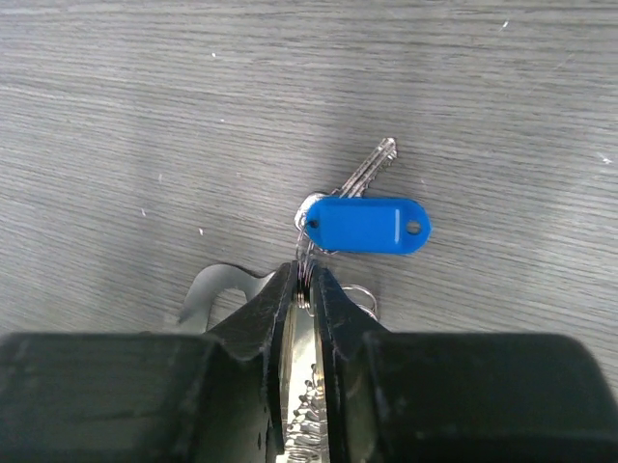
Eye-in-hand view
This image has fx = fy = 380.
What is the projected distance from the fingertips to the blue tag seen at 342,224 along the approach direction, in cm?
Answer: 1.4 cm ahead.
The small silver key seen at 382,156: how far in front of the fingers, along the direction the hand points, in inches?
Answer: 1.1 in along the approach axis.
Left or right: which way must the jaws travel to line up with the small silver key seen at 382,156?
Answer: Pretty sure it's right.
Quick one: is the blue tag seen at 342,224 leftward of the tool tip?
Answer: no
